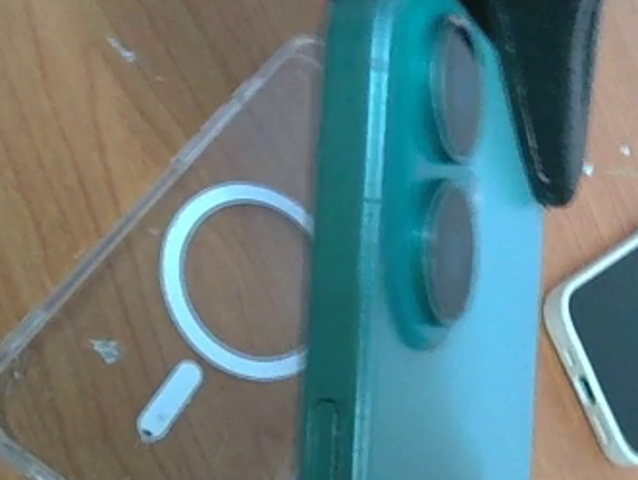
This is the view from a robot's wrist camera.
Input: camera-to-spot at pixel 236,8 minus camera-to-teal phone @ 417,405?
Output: ~6.1 inches
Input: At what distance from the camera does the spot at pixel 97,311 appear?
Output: ~7.3 inches
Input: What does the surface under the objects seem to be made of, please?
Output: It seems to be made of wood, or something with a wood-grain finish.
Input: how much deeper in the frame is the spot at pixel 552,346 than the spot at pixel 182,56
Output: ~2.1 inches
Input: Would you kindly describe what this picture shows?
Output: A teal phone with two round camera lenses is seen close up beside a dark gripper finger, with a clear case bearing a white ring on the left and part of another pale-edged device on the right, all over a brown wood-grain surface.
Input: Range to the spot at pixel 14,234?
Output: ~7.1 inches
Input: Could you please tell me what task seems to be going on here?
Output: Handling a phone near a case
